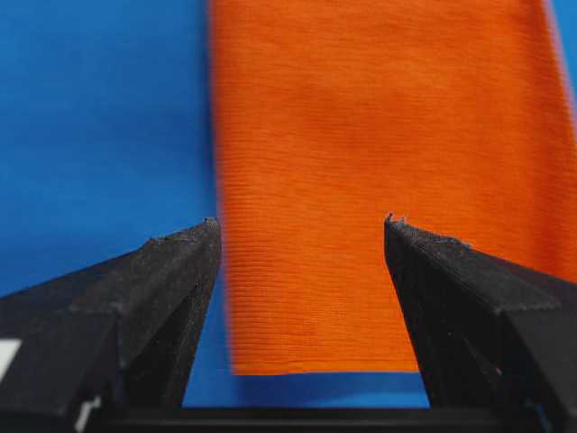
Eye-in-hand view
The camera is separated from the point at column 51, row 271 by 23.1 cm.
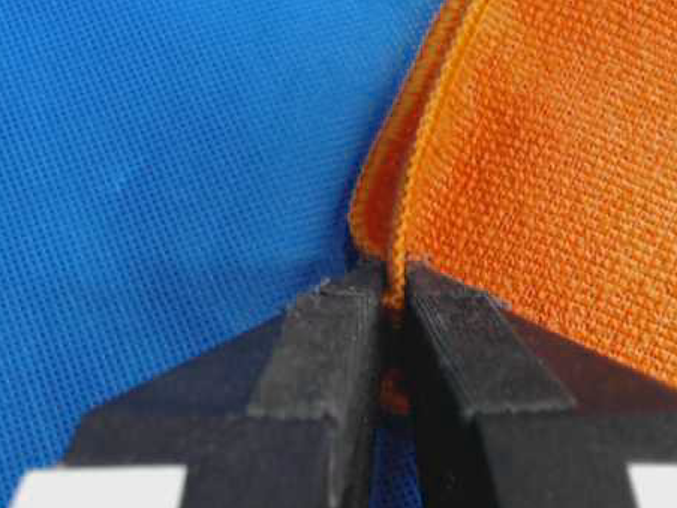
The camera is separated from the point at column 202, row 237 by 16.9 cm.
